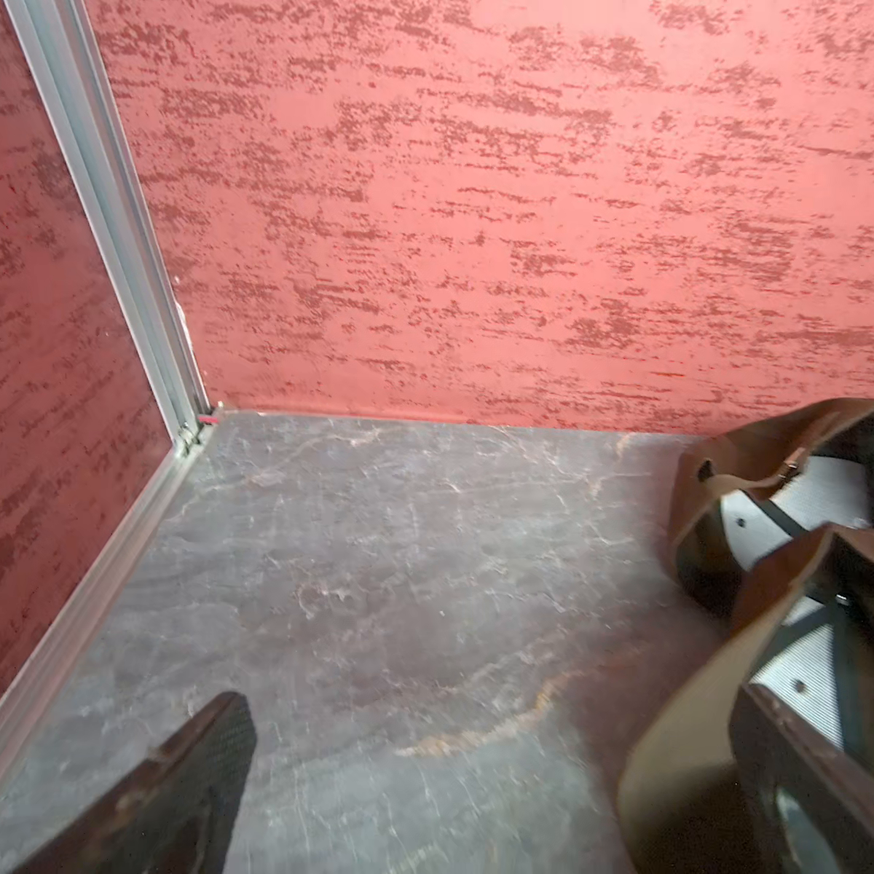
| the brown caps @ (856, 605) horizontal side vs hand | right |
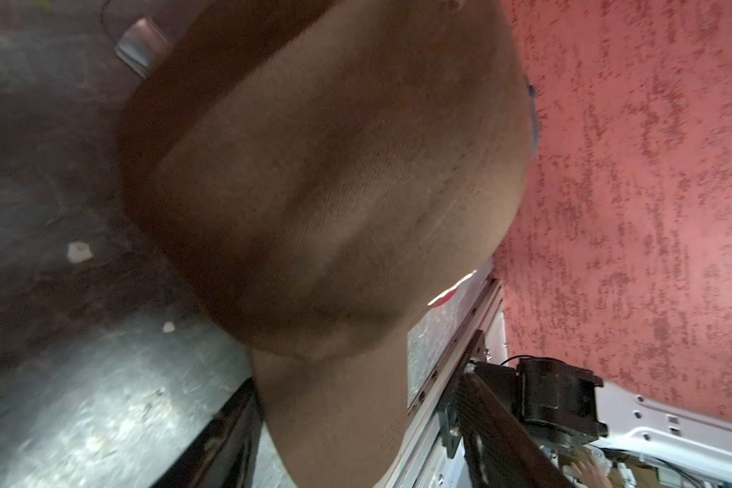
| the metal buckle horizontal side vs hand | left |
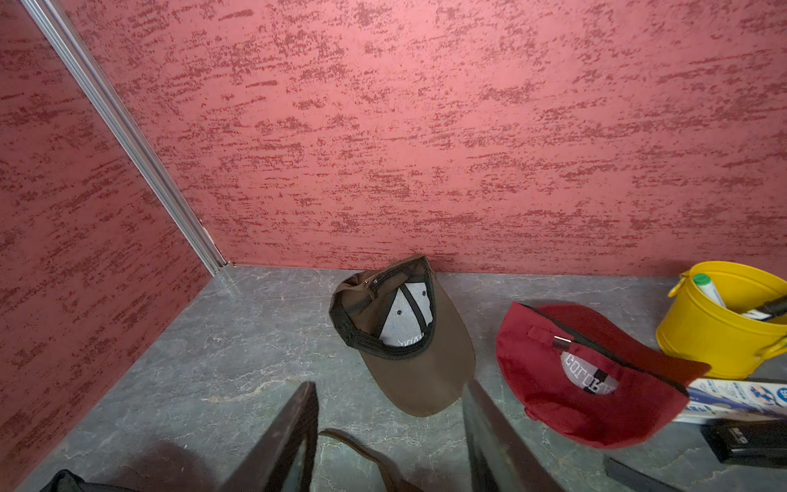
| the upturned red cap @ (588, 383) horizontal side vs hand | right |
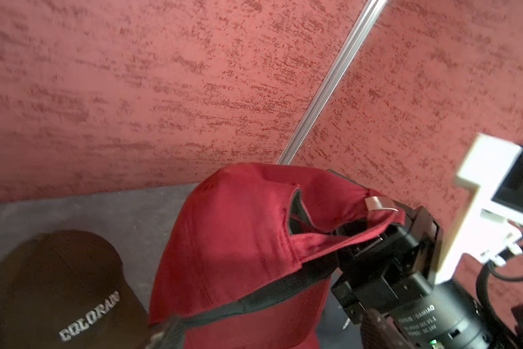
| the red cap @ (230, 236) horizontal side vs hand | left |
